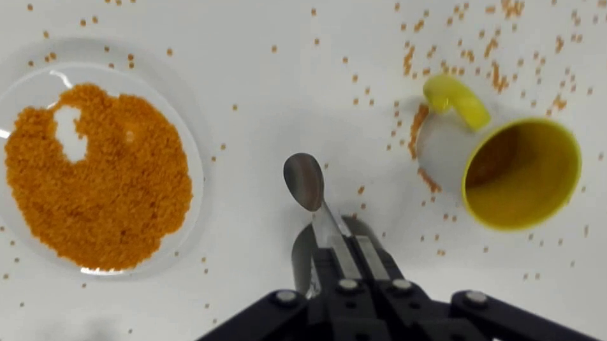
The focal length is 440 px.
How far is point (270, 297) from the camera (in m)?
0.120
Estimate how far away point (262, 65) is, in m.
0.363
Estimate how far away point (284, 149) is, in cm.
38.9
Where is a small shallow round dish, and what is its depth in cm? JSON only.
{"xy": [27, 83], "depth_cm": 35.2}
